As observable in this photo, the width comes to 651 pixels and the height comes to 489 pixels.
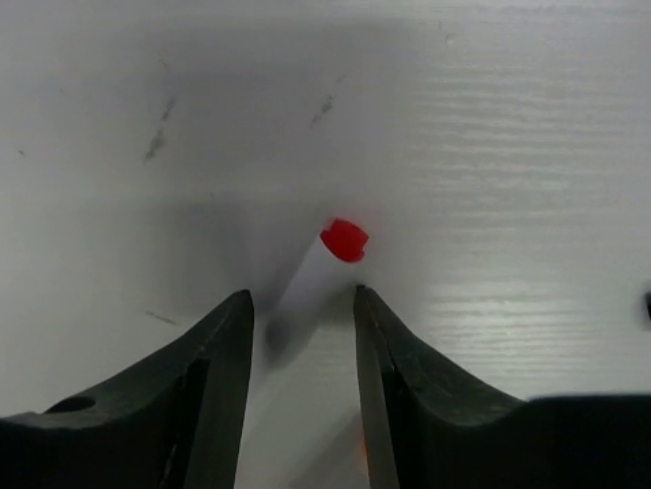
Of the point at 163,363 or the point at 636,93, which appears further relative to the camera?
the point at 636,93

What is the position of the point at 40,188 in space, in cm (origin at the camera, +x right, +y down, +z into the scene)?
(-7.9, -1.6, 14.6)

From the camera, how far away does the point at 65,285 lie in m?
0.156

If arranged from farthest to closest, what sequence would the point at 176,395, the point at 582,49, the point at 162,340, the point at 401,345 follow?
the point at 162,340 > the point at 582,49 > the point at 401,345 > the point at 176,395

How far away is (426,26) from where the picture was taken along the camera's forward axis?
0.127 metres

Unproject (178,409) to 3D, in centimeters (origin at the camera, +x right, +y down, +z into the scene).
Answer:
(-2.0, 2.2, 7.2)

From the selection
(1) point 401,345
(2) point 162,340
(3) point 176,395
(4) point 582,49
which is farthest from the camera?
(2) point 162,340

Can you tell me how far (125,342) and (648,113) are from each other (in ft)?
0.514

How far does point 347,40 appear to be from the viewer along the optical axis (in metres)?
0.129

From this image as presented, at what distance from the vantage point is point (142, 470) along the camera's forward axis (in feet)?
0.190

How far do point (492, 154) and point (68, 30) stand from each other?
0.366ft

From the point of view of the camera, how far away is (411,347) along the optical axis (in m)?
0.100

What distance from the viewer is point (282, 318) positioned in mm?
157

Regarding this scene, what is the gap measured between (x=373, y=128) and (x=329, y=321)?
0.056 meters

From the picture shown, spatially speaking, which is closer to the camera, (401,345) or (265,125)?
(401,345)

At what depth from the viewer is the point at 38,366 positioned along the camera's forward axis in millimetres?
167

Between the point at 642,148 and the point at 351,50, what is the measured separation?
78 mm

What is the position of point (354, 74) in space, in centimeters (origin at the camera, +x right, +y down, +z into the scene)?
(0.7, -4.2, 13.2)

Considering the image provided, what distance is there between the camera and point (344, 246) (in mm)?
147

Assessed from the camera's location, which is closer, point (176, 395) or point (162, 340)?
point (176, 395)

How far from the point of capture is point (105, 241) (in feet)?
0.495

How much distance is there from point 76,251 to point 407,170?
0.096m

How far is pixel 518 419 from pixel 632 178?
12.5cm
